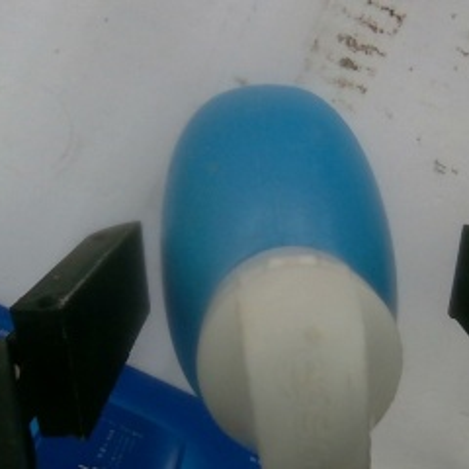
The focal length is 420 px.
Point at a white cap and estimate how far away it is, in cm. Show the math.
Position in the image: (299, 348)
Opposite edges: (198, 358), (399, 358)
Apparent size = 399 - 198 = 201 px
True size ≈ 2.7 cm
Distance from the camera = focal length × true size / apparent size = 420 × 2.7 / 201 = 5.6 cm
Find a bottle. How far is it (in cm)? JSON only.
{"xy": [280, 268], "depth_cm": 6.6}
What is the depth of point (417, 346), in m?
0.269
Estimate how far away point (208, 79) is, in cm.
23.5
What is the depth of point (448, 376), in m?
0.273
